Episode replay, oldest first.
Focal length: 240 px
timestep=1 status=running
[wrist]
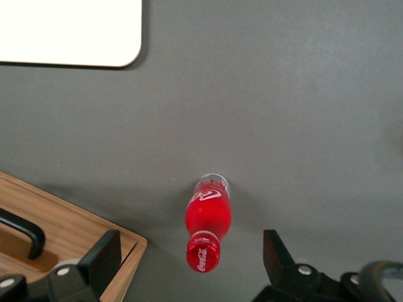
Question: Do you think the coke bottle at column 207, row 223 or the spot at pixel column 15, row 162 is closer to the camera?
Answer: The coke bottle at column 207, row 223, by the look of it.

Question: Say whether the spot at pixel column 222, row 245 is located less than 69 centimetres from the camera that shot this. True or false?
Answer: True

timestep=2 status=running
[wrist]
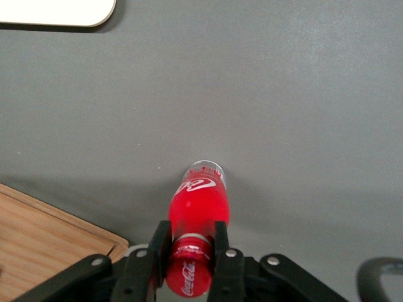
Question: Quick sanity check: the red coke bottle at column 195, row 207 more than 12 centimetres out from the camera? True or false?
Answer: True

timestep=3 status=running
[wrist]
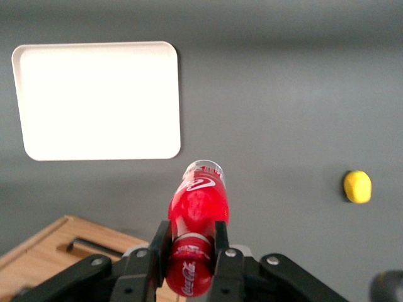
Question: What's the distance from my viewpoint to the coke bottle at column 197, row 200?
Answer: The depth is 18 centimetres.

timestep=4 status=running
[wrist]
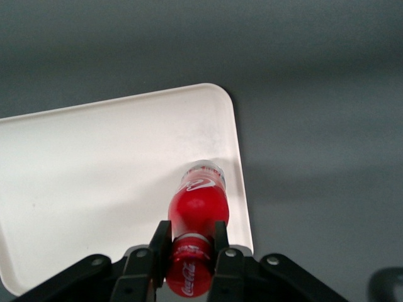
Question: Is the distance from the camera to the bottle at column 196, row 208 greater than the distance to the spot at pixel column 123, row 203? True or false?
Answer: False

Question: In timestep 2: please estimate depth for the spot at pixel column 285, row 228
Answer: About 32 centimetres.

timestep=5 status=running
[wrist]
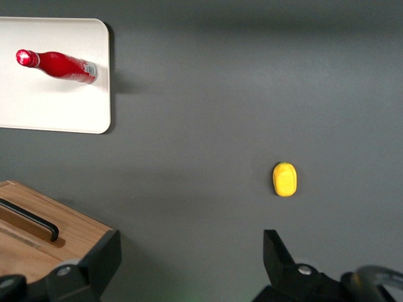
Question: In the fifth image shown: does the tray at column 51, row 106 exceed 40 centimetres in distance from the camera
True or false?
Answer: True

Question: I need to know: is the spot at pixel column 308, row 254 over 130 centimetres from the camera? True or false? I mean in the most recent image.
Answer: False

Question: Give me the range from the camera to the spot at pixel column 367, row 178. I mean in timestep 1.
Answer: Its depth is about 36 centimetres.

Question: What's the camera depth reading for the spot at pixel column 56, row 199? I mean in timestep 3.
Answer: About 61 centimetres.

